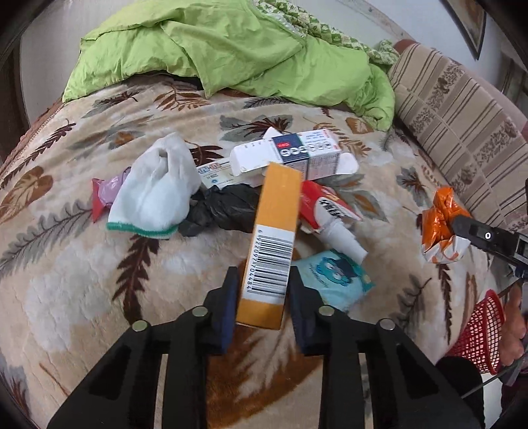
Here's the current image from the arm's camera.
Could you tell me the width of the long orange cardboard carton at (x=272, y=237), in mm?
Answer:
Edge to edge, the long orange cardboard carton at (x=272, y=237) spans 24 mm.
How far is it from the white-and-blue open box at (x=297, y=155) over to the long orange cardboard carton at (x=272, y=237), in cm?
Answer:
A straight line from the white-and-blue open box at (x=297, y=155) to the long orange cardboard carton at (x=272, y=237) would be 11 cm long.
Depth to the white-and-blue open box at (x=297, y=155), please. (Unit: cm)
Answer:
Seen from the camera, the white-and-blue open box at (x=297, y=155) lies at a depth of 19 cm.
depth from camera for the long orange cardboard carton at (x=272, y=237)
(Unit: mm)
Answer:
From the viewpoint of this photo, the long orange cardboard carton at (x=272, y=237) is 113 mm away.
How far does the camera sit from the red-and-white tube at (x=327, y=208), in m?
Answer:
The range from the camera to the red-and-white tube at (x=327, y=208) is 0.18 m.
